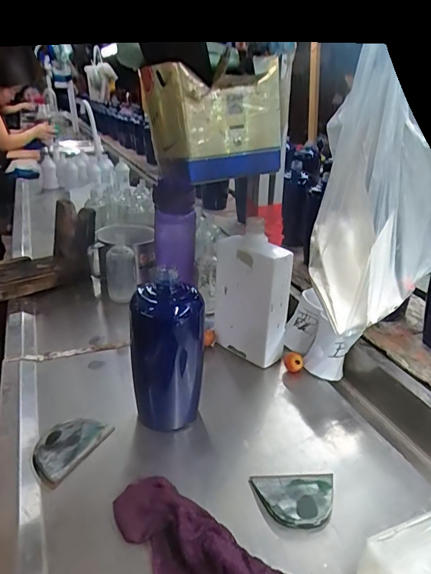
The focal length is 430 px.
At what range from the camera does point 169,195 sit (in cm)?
74.0

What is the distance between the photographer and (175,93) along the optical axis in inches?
19.64

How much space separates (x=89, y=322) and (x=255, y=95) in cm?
48.1

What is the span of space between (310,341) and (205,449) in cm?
23.7

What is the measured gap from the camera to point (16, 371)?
605mm

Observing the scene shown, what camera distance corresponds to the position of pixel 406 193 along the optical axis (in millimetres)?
445

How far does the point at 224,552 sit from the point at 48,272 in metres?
0.64

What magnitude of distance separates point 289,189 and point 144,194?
1.311ft

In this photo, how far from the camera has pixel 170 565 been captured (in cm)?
35.5

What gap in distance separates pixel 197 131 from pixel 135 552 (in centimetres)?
44.6

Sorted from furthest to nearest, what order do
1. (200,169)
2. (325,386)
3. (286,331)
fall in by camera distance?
(286,331) → (325,386) → (200,169)

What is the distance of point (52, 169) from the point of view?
1593 millimetres

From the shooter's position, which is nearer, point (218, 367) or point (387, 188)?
point (387, 188)

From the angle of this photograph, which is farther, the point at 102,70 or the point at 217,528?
the point at 102,70

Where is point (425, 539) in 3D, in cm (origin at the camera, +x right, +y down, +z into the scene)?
(16.6, 20.0, 34.4)

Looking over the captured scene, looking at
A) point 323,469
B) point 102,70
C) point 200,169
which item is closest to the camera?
point 323,469

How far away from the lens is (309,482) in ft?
1.45

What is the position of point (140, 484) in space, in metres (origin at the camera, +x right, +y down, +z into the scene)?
(-0.074, 0.195, 0.428)

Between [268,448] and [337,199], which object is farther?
[268,448]

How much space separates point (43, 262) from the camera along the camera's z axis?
0.91 m

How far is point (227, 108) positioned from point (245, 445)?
39.9cm

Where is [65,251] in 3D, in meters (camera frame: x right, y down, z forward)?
(-0.331, -0.078, 0.955)

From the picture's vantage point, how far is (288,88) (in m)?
0.57
